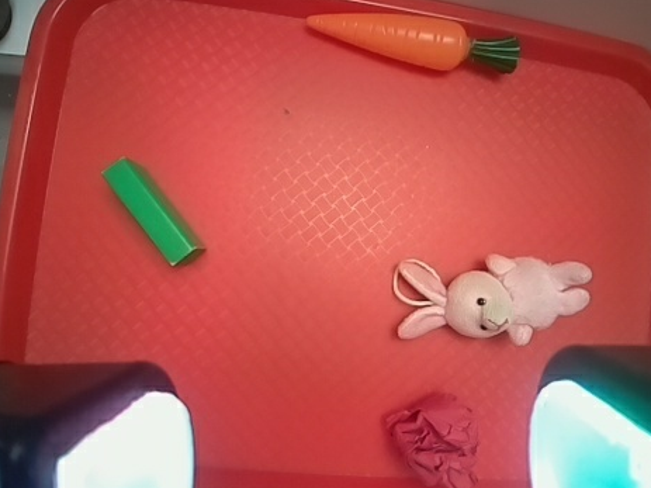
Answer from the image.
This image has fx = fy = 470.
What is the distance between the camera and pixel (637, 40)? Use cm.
27.3 centimetres
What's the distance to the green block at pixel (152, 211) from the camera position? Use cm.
24.4 centimetres
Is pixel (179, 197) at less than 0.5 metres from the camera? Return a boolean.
true
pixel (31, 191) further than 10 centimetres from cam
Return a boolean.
true
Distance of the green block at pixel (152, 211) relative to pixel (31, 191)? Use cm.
7.5 centimetres
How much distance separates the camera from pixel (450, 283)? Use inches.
10.4 inches
